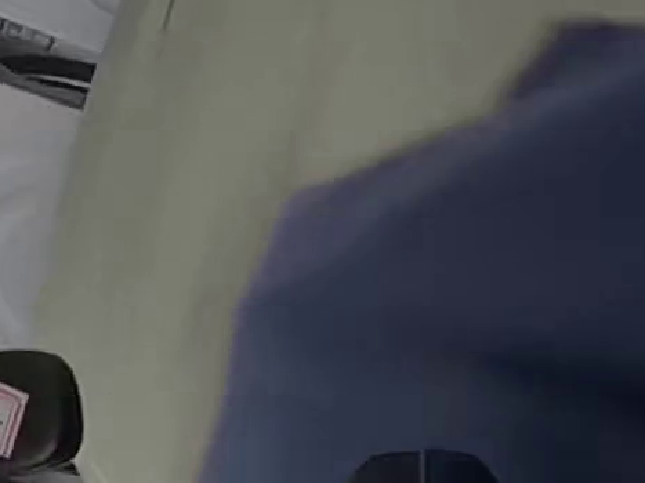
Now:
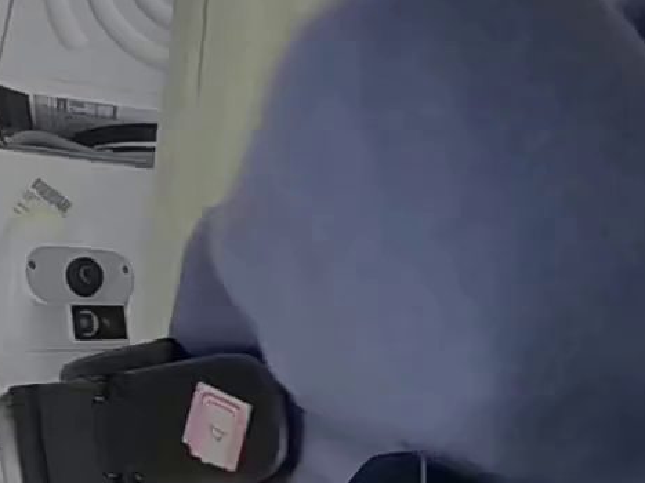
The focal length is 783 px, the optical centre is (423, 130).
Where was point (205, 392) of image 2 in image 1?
moved
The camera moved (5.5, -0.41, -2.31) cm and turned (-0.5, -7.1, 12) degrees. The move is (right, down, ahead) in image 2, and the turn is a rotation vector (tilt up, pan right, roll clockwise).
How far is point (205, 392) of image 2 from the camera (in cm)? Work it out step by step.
Match in image 1: it moved, so can't triangulate
Estimated depth: about 18.4 cm
